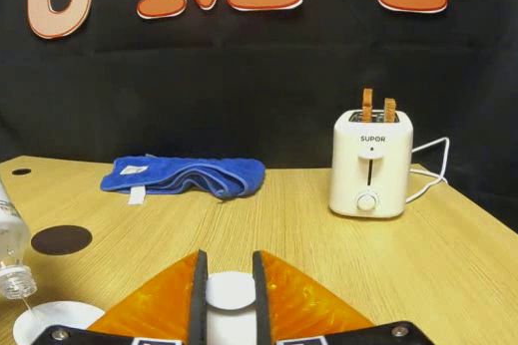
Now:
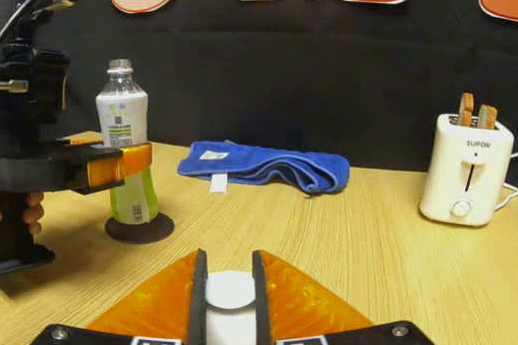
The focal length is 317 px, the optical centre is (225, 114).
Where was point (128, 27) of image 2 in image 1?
[46, 52]
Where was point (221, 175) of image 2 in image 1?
[139, 188]
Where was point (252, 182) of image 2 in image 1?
[167, 193]
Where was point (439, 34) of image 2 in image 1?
[338, 34]
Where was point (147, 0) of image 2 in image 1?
[61, 25]
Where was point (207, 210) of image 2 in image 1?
[123, 222]
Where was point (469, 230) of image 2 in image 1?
[381, 223]
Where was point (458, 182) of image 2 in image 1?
[359, 177]
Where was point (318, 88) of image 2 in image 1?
[223, 97]
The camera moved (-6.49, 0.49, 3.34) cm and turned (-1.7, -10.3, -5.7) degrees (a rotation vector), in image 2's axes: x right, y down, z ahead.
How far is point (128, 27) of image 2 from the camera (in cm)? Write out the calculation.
In image 1: (46, 52)
Lens distortion: too large to triangulate
Depth by eye: about 76.2 cm
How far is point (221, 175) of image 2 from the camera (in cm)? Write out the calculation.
In image 1: (139, 188)
Lens distortion: too large to triangulate
Depth by eye: about 56.3 cm
